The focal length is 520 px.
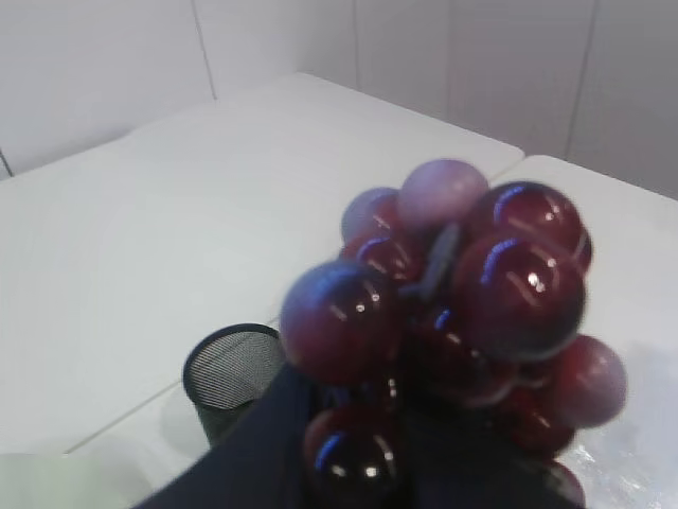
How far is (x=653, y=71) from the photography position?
1.12 metres

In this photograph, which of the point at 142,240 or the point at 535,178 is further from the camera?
the point at 535,178

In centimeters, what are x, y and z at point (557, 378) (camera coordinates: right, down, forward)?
(4.1, 2.6, 9.9)

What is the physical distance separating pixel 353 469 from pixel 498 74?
147.2cm

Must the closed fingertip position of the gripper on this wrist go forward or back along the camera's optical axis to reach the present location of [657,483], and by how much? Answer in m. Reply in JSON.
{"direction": "forward", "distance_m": 0.284}

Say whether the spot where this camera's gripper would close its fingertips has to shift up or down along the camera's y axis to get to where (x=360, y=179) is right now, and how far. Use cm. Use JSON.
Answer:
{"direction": "up", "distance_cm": 12.0}

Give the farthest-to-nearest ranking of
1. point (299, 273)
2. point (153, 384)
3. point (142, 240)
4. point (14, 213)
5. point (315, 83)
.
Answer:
point (315, 83) → point (14, 213) → point (142, 240) → point (299, 273) → point (153, 384)

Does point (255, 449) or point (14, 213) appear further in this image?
point (14, 213)

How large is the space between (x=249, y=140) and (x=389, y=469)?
88.3 centimetres

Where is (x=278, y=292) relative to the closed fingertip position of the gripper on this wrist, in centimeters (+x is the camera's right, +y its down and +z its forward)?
(-7.4, 3.2, 48.4)

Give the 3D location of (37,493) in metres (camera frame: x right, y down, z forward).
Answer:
(-0.236, 0.200, 0.410)

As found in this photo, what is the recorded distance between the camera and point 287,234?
69.2 cm

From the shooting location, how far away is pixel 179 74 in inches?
39.38

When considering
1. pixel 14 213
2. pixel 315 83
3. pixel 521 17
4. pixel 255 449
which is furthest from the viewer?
pixel 521 17

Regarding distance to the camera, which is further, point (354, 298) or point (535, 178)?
point (535, 178)

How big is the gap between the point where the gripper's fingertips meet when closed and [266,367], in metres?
0.32

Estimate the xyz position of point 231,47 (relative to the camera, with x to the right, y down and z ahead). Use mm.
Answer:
(-215, -378, 1044)

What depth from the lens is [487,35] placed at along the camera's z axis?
137.3 centimetres

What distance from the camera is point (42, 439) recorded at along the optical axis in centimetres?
46.7

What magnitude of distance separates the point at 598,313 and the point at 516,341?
1.767ft

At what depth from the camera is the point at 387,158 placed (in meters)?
0.84

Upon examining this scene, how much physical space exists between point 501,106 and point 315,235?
0.96 m

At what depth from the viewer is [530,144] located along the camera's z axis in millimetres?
1433

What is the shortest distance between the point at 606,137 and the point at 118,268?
1140 mm

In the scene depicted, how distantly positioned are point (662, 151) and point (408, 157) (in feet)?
2.33

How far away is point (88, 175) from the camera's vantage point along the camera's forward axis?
84.9cm

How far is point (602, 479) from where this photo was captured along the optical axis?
40.9 cm
